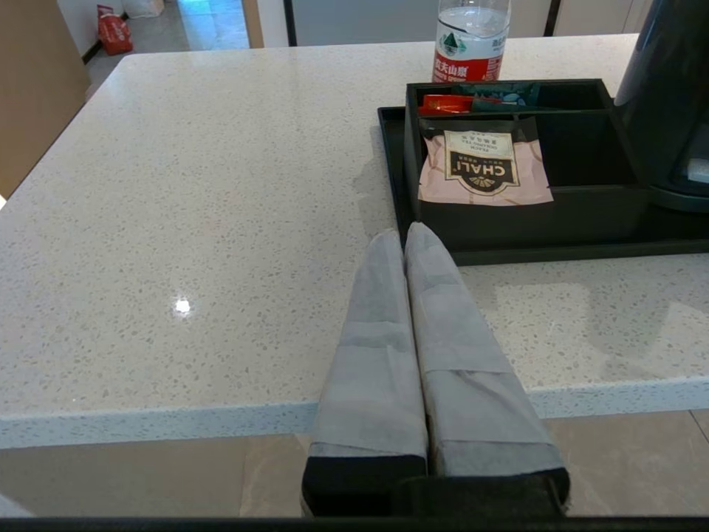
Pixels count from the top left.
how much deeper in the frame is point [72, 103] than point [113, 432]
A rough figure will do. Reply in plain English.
by 187 centimeters
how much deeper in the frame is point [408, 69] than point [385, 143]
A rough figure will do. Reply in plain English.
by 15 centimeters
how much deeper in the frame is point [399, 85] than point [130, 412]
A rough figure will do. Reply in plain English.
by 30 centimeters
